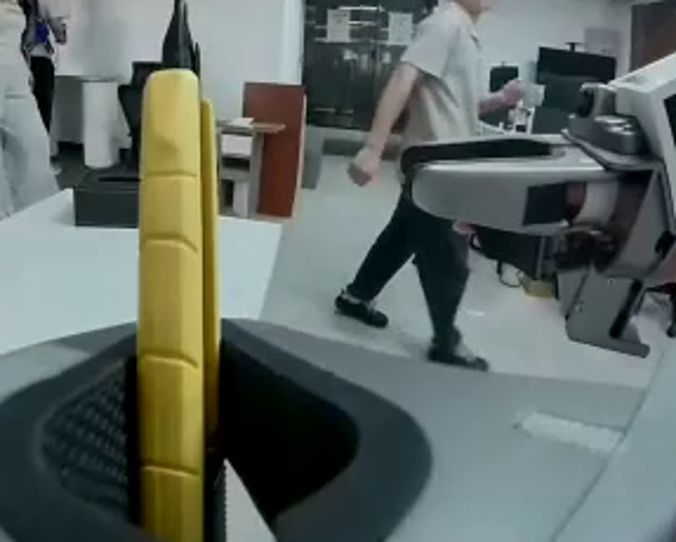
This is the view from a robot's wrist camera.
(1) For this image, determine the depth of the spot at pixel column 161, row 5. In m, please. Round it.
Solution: Depth: 1.94 m.
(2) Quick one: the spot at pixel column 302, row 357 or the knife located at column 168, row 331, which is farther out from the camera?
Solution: The spot at pixel column 302, row 357 is further.
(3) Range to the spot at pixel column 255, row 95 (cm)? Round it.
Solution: I'd estimate 229 cm.
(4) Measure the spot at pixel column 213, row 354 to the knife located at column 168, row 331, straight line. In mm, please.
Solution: Roughly 21 mm.
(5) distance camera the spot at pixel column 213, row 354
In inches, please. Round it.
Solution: That's 4 in.
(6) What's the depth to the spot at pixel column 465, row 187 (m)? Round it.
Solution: 0.18 m, roughly.
